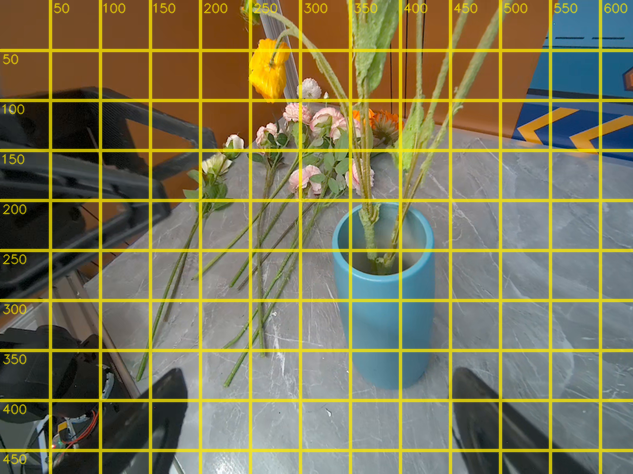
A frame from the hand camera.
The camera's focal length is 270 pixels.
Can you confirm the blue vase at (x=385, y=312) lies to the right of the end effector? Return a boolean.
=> true
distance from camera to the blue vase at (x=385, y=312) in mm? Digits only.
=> 191
